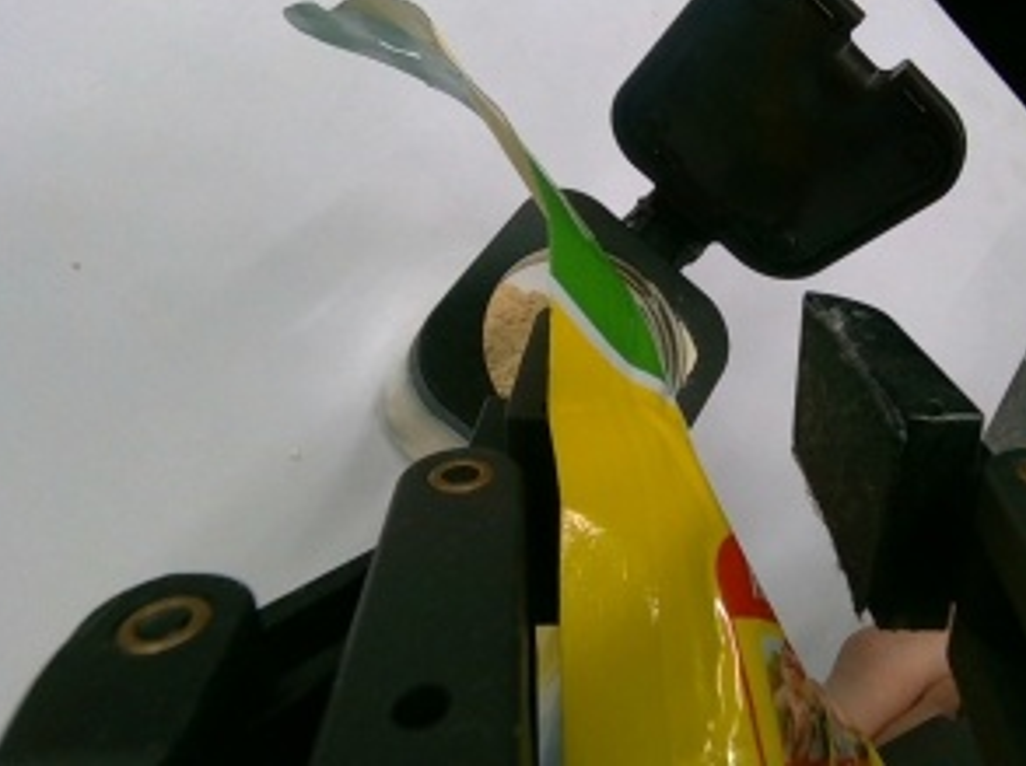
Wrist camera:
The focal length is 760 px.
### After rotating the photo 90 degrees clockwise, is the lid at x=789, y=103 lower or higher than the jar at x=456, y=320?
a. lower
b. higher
a

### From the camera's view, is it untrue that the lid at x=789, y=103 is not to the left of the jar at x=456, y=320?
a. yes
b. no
b

